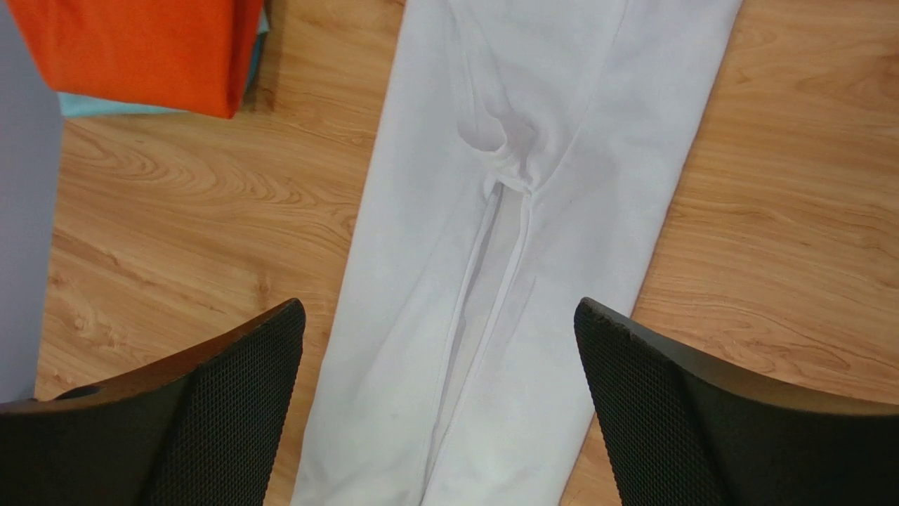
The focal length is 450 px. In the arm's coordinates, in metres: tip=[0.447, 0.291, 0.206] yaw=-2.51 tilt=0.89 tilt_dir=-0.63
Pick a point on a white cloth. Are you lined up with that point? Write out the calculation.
White cloth: pixel (548, 93)
Spot straight below the gripper: (540, 262)
Offset right in the picture ~ 0.005 m
Offset up in the picture ~ 0.120 m
Picture right, in the arm's axes = (cos(yaw), sin(yaw)) = (cos(-2.51), sin(-2.51)) = (-0.807, -0.590)
Picture up, in the arm's axes = (-sin(yaw), cos(yaw)) = (0.590, -0.807)
Move = offset right * picture right + offset up * picture up = 0.005 * (-0.807, -0.590) + 0.120 * (0.590, -0.807) = (0.067, -0.100) m
New position = tip + move = (0.447, 0.291) + (0.067, -0.100) = (0.514, 0.191) m
Distance to move = sqrt(0.067**2 + (-0.100)**2) = 0.120 m
Lined up (within 0.02 m)? 0.120 >= 0.02, so no
